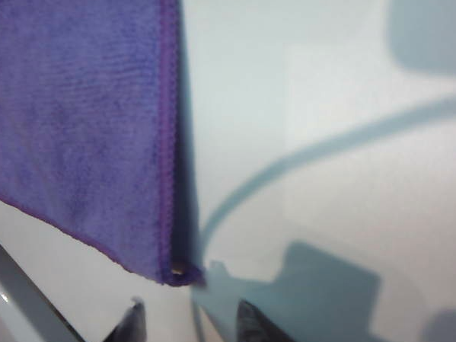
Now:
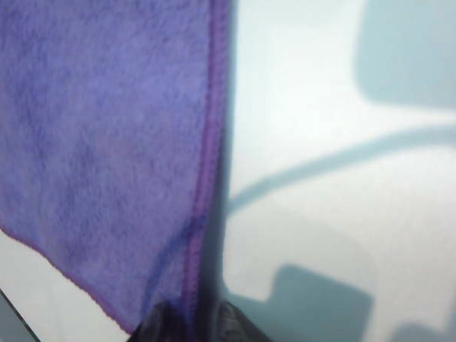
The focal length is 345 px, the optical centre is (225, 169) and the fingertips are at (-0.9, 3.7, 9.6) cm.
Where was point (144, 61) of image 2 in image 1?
[103, 9]
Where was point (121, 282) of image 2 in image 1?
[116, 227]
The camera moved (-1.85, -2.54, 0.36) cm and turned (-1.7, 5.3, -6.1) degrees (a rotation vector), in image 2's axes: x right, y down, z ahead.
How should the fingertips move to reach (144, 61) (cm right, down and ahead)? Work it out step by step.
Match in image 1: (103, 9)
Lens distortion: small
Without the rotation = (103, 9) rotated by (1.7, -5.3, 6.1) degrees = (83, -24)
Parallax in y = -24 − 61 = -85 px
Pixels from centre = -24 − 169 = -193 px
Depth = (focal length × move down − pixels from centre × move ahead) / parallax = (345 × (-2.54) − (-193) × 0.36) / (-85) = (-876.3 − (-69.48)) / (-85) = -806.82 / (-85) = 9.5 cm
Right of the camera = (x − centre x) × depth / focal length = (144 − 225) × 9.5 / 345 = -2.2 cm
Down from the camera = (y − centre y) × depth / focal length = (61 − 169) × 9.5 / 345 = -3.0 cm
From the fingertips = (right, down, depth) − fingertips = (-2.2, -3.0, 9.5) − (-0.9, 3.7, 9.6) = (-1.3, -6.7, -0.1) cm
Between the fingers? no
